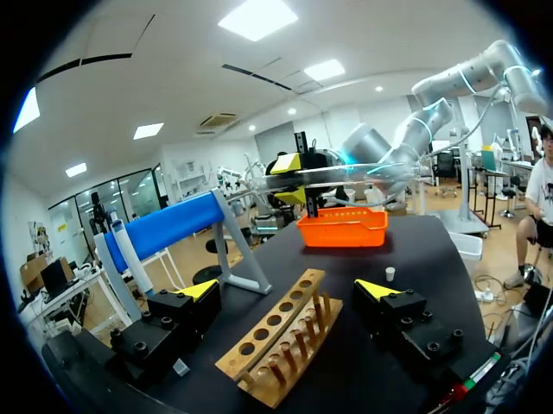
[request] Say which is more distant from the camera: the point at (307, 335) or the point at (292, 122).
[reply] The point at (292, 122).
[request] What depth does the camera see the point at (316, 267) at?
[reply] Around 0.49 m.
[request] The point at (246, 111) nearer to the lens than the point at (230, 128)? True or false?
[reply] True.
